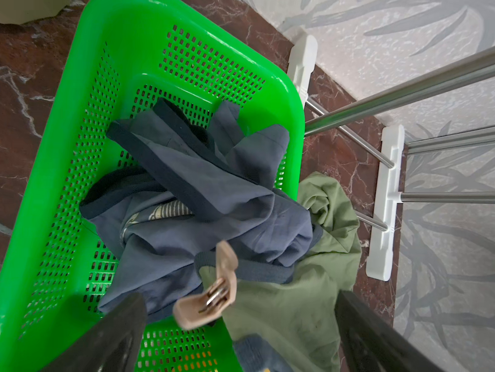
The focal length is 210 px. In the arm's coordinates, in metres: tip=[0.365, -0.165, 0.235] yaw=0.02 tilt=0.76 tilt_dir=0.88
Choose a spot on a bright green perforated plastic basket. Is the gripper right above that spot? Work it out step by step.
Bright green perforated plastic basket: at (149, 50)
Spot straight below the gripper: (179, 256)
Error right in the picture ≈ -0.020 m
Error up in the picture ≈ 0.215 m
Picture right, in the arm's axes = (cos(yaw), sin(yaw)) = (cos(0.02), sin(0.02)) = (1.000, 0.020)
Picture up, in the arm's axes = (-sin(yaw), cos(yaw)) = (-0.020, 1.000)
Move = error right × picture right + error up × picture up = -0.020 × (1.000, 0.020) + 0.215 × (-0.020, 1.000) = (-0.024, 0.215) m
Target = tip + move = (0.365, -0.165) + (-0.024, 0.215) = (0.341, 0.050) m
Length of the move = √((-0.024)² + 0.215²) = 0.216 m
Lined up (within 0.02 m)? 0.216 ≥ 0.02, so no
